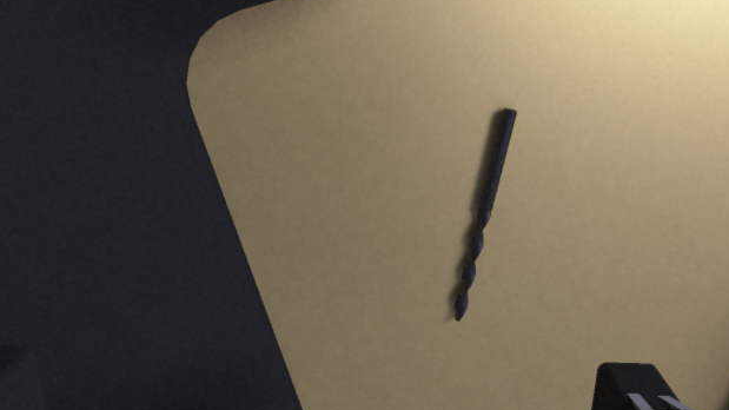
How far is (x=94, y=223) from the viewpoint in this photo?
15.1cm

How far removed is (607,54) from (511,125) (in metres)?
0.028

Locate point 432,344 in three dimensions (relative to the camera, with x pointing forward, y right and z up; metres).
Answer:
(0.172, 0.019, -0.038)

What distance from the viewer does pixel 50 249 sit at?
15.2cm

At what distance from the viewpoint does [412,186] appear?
0.157m

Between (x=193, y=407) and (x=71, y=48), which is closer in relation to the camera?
(x=71, y=48)

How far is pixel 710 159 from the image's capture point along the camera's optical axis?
16.3 cm

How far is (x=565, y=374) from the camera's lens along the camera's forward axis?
0.181 meters

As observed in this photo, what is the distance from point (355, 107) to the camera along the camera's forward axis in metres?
0.148

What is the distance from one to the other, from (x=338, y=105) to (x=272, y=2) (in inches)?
1.05

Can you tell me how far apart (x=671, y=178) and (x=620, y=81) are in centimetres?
3.1

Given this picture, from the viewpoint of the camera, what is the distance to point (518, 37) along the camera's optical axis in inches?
5.79

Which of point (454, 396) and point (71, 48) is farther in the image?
point (454, 396)

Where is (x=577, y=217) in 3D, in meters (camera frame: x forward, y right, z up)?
(0.164, 0.055, -0.003)

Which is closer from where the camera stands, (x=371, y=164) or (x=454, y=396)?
(x=371, y=164)

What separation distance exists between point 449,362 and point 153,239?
0.085 m

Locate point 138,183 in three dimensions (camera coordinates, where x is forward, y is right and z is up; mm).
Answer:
(149, -53, 5)

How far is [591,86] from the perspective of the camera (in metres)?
0.153

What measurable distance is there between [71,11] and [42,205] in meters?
0.045

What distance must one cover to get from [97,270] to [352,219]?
2.49 inches

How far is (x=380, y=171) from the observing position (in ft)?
0.506
